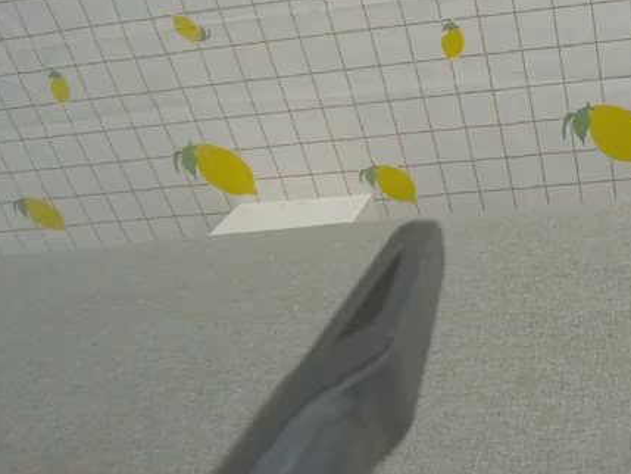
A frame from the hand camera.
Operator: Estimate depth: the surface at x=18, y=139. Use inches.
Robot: 51.0 in.
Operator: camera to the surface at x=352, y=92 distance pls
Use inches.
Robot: Close to 40.7 in.
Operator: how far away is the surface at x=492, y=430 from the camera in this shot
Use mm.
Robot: The depth is 311 mm.
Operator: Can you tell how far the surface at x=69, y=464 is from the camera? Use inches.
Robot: 15.5 in, roughly.
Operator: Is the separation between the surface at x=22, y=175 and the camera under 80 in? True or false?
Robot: true
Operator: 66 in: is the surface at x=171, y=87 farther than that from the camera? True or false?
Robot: false
